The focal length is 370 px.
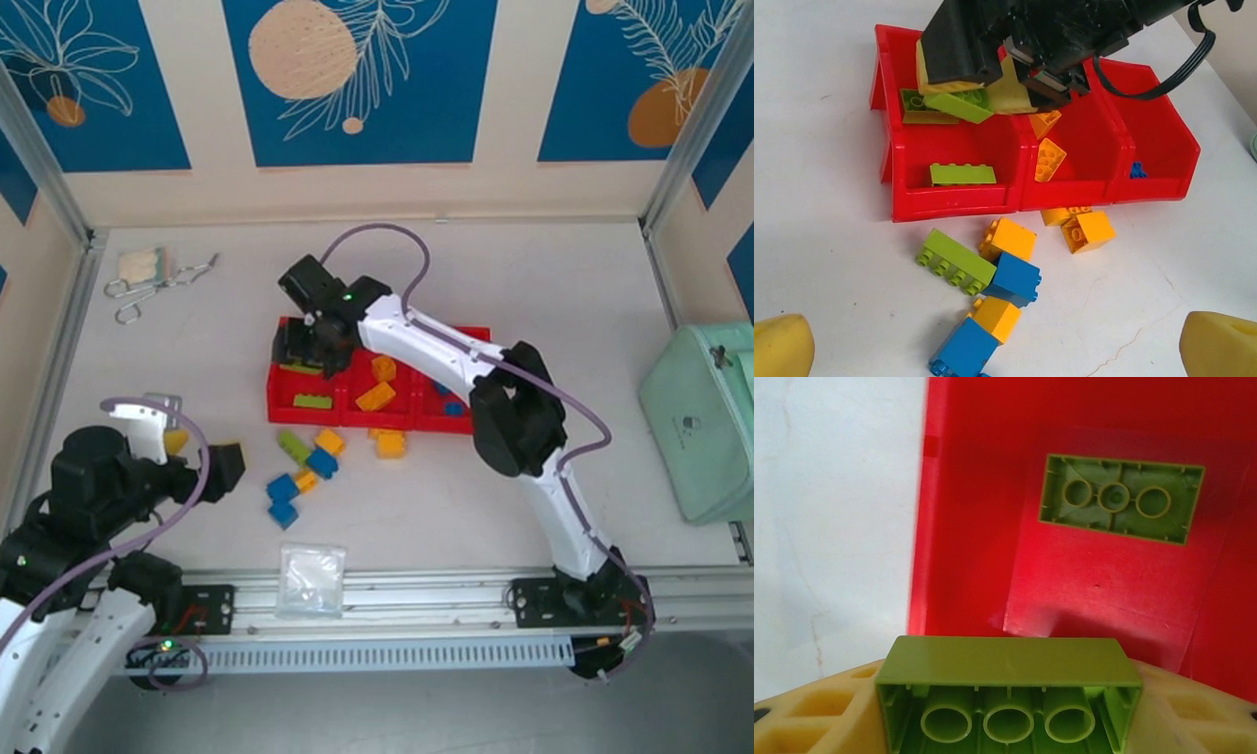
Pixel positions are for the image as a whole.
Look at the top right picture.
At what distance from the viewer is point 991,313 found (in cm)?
29.7

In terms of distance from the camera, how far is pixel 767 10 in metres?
0.393

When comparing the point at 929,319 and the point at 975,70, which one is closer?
the point at 975,70

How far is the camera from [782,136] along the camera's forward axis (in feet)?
1.071

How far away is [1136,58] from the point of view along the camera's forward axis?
67.4 cm

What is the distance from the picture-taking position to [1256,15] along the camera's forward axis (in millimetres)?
770

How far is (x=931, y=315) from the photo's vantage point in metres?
0.300

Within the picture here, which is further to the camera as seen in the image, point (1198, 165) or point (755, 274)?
point (1198, 165)

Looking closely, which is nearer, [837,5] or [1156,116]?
[837,5]

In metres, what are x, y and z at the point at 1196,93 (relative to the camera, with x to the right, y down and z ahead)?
(0.352, -0.175, 0.697)

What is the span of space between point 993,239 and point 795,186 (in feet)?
0.577

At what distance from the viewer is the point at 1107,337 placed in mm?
356

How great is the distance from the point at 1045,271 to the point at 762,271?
0.797 ft

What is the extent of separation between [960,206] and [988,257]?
0.055 m

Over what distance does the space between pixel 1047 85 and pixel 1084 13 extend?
5.4cm

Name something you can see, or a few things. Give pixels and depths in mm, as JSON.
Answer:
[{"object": "tray", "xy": [962, 202], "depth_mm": 323}, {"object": "held green lego", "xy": [963, 105], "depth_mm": 295}]

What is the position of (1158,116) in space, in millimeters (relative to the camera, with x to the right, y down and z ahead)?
(198, -94, 490)

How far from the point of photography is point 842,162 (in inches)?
13.29
